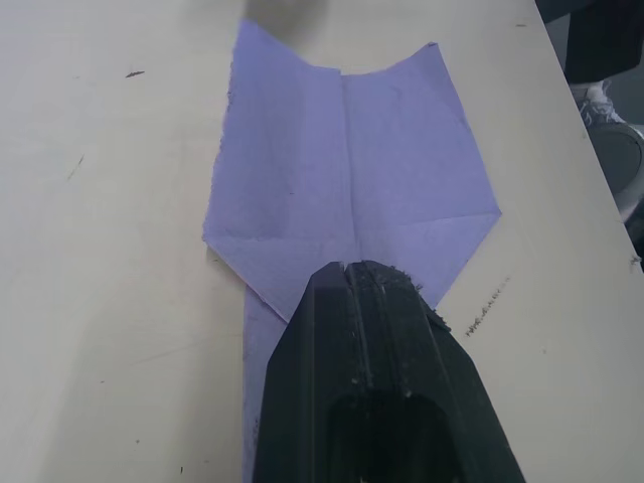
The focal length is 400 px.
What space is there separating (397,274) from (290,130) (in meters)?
0.07

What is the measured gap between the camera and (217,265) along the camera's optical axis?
106mm

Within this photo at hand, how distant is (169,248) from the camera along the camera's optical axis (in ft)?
0.37

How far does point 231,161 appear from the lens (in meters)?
0.12

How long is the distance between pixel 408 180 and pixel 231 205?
5.2cm

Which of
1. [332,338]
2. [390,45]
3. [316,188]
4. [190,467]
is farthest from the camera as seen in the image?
[390,45]

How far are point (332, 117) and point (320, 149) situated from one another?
0.049ft

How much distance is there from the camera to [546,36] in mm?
162

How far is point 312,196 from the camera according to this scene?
117mm

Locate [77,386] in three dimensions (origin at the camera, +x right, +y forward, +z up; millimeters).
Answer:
(-61, 98, -36)

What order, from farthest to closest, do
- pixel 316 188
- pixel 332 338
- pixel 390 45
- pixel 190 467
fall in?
pixel 390 45 > pixel 316 188 > pixel 190 467 > pixel 332 338

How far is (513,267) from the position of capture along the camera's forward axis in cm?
10.7

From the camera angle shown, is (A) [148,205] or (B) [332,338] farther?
(A) [148,205]

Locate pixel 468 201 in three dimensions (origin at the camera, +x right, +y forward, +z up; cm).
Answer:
(4.2, 11.4, 1.1)

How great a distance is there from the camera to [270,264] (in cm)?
10.4

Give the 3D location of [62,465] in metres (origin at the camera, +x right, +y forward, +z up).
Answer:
(-0.059, 0.089, -0.051)

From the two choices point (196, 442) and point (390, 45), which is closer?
point (196, 442)

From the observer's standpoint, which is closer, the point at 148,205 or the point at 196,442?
the point at 196,442

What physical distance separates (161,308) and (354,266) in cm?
5.4

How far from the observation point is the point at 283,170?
12.1 cm

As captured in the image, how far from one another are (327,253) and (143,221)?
57 millimetres

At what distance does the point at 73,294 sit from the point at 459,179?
116mm

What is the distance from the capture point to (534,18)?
0.17 meters
